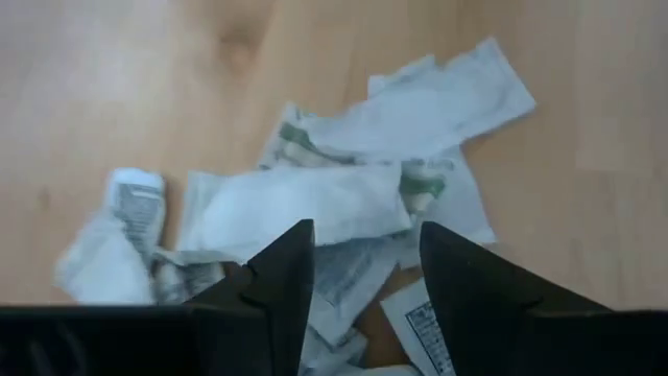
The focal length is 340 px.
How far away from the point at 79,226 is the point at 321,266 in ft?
0.395

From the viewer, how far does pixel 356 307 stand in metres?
0.117

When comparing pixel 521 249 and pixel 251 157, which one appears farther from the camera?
pixel 251 157

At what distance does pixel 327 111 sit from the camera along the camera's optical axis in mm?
153

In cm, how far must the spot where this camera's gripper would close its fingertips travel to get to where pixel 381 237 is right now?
1.5

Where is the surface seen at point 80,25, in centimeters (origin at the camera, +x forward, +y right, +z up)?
(19.9, -15.2, 9.7)

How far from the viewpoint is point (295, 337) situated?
0.270 ft

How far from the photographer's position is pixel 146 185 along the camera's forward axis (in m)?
0.152

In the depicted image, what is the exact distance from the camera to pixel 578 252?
0.394 feet

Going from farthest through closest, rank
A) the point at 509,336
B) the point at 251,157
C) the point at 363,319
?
the point at 251,157 → the point at 363,319 → the point at 509,336

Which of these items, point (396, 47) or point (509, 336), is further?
point (396, 47)

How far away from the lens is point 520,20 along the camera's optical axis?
0.151m

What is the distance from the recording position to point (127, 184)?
15.4 centimetres

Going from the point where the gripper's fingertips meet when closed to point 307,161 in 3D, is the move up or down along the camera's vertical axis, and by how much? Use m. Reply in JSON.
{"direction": "up", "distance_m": 0.030}

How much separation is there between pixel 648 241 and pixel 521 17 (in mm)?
105

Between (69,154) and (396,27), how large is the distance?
0.576 feet

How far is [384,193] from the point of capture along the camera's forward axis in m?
0.126

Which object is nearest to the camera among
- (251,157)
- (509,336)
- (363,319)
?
(509,336)

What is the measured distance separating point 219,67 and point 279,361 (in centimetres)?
14.9

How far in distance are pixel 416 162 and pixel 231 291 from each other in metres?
0.089

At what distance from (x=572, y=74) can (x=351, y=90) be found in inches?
3.66

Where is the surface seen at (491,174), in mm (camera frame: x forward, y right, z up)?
(133, 62, 5)

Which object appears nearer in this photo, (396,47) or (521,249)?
(521,249)

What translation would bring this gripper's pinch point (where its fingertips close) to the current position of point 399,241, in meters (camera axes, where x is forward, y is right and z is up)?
(0.015, 0.013, -0.001)

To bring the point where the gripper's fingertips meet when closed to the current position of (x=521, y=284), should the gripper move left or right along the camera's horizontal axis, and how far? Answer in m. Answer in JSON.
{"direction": "right", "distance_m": 0.026}

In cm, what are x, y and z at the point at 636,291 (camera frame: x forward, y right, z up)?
(11.4, 10.2, -3.5)

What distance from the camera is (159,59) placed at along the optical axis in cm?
18.0
